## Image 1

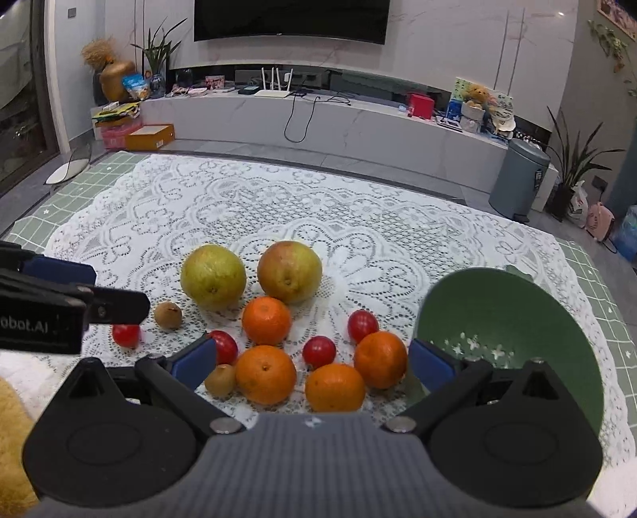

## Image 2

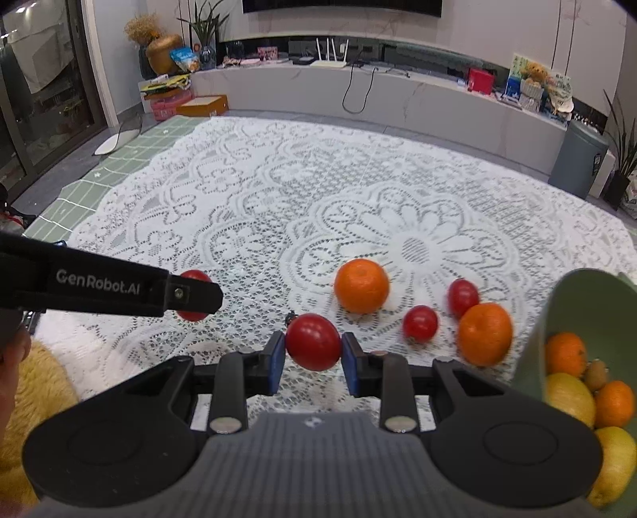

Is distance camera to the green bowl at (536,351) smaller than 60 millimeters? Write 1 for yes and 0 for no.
0
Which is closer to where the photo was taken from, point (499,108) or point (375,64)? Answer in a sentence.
That's point (499,108).
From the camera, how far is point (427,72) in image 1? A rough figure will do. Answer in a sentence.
The camera is 1403 millimeters from point (427,72) in image 1.
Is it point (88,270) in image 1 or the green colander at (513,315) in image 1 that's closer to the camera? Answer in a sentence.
It looks like point (88,270) in image 1 is nearer.
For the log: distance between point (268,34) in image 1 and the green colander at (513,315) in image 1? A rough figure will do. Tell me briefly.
Straight line: 1904 millimeters.
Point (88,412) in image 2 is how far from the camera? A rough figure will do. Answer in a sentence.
I'd estimate 48 millimeters.
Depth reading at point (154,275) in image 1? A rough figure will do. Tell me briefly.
Around 319 millimeters.
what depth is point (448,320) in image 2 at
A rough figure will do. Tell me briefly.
Around 235 millimeters.
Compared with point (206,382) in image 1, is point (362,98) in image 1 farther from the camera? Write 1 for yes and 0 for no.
1
